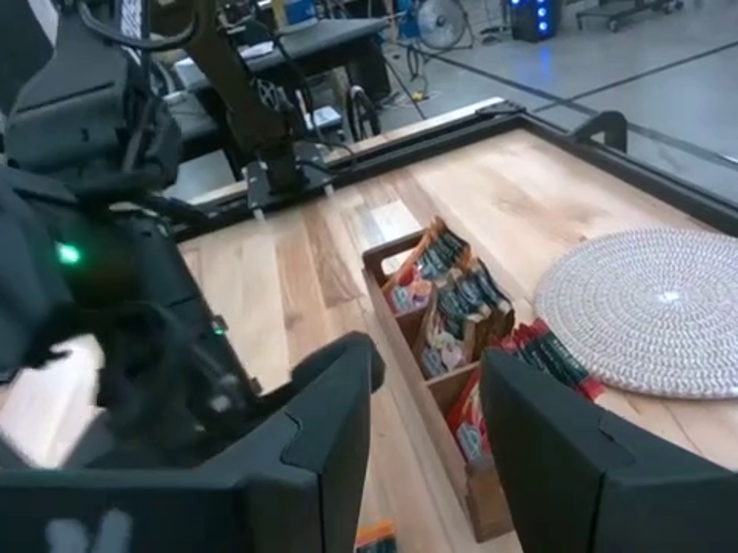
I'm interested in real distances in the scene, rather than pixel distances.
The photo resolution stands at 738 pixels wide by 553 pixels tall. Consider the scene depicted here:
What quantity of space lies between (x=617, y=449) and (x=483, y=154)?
2.267 ft

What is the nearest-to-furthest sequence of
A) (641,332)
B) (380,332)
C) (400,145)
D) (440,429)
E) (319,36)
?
(440,429)
(641,332)
(380,332)
(400,145)
(319,36)

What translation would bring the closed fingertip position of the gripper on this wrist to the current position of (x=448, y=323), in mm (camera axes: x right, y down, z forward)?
(43, 13, 238)

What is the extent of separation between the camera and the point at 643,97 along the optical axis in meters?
3.053

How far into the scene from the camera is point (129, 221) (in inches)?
9.87

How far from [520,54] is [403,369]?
4.740 metres

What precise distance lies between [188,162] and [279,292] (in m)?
0.663

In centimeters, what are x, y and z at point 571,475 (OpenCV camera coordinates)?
(2.7, 2.7, 6.6)

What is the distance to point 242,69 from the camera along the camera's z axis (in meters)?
0.572

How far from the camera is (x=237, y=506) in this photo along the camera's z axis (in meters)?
0.036

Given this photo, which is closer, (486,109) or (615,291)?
(615,291)

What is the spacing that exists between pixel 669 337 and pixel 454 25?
540.3cm

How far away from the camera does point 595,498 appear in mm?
60

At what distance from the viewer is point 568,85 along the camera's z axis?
3.436 metres

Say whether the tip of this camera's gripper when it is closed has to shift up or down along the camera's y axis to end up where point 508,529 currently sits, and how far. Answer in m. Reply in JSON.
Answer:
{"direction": "down", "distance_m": 0.121}

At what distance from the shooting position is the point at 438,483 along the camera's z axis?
0.309 metres

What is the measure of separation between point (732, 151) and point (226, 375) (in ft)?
9.057

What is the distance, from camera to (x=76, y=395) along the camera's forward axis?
48.5 cm

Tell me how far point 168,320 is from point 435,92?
13.691 feet

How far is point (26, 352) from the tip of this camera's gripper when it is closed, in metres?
0.141

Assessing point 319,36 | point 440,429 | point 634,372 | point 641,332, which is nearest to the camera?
point 440,429

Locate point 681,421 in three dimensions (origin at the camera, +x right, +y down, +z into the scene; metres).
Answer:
(0.192, 0.089, 0.298)

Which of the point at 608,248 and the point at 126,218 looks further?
the point at 608,248

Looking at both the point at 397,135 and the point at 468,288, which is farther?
the point at 397,135

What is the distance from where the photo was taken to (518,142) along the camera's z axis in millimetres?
712

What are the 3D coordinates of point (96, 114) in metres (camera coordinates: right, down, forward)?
(-0.130, -0.077, 0.238)

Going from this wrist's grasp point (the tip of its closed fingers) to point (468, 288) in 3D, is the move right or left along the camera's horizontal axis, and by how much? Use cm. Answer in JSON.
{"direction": "right", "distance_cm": 5.7}
